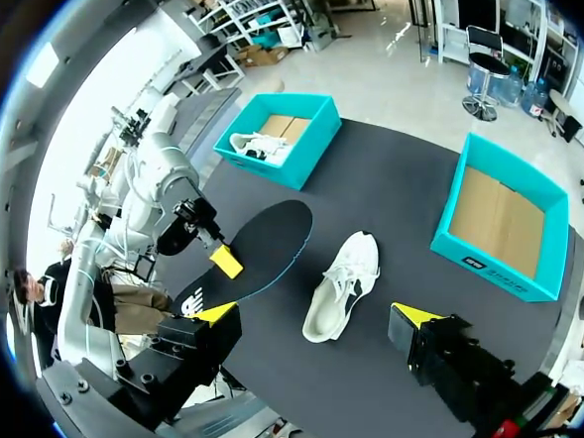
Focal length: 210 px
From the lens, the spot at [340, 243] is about 54.5 cm away.
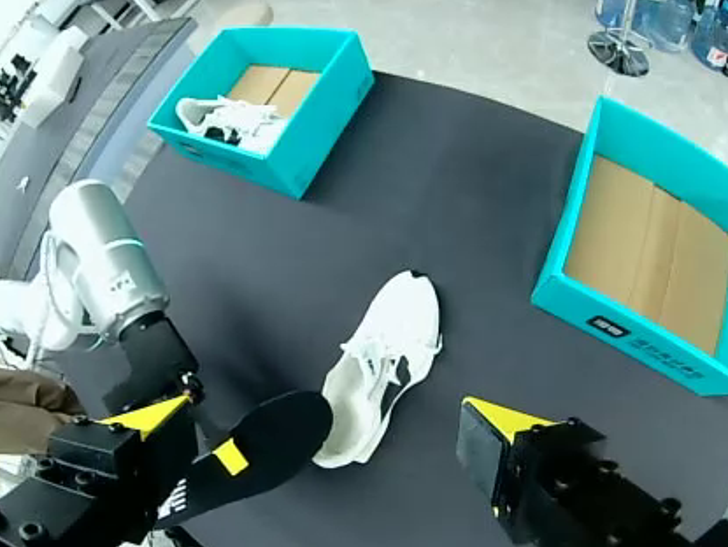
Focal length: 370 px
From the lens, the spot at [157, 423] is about 9.1 cm away.
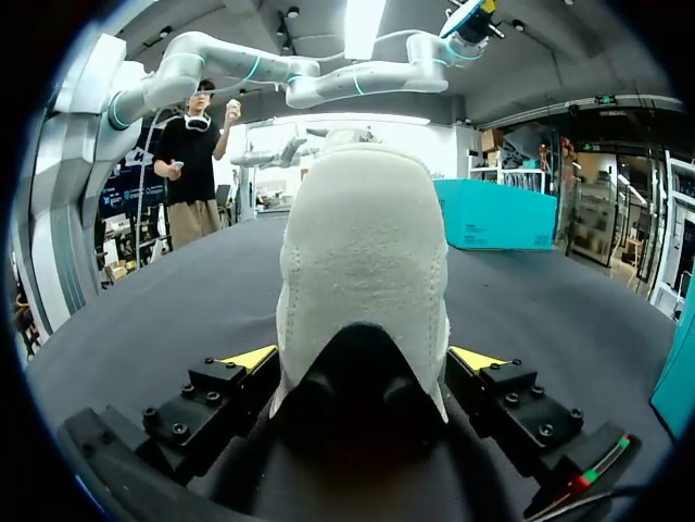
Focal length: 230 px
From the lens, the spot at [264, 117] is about 379.4 cm away.
